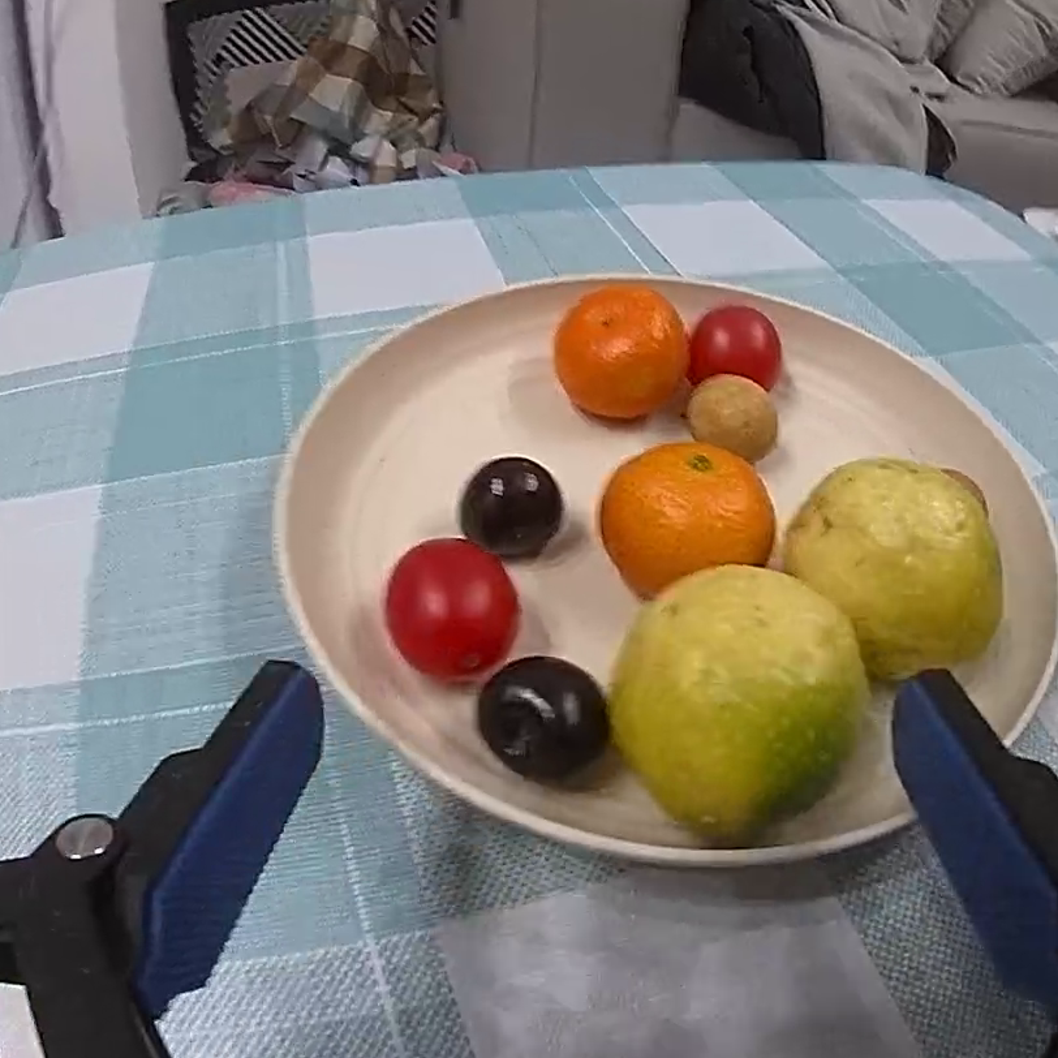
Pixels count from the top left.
Imagine a barrier running down the left edge of the frame. Which would be nearer to it sideways, the dark round fruit @ (x=537, y=714) or the yellow-green speckled fruit @ (x=740, y=679)? the dark round fruit
If a marble started at the yellow-green speckled fruit @ (x=740, y=679) and rolled straight toward the left edge of the photo, would it cross the photo's centre line? yes
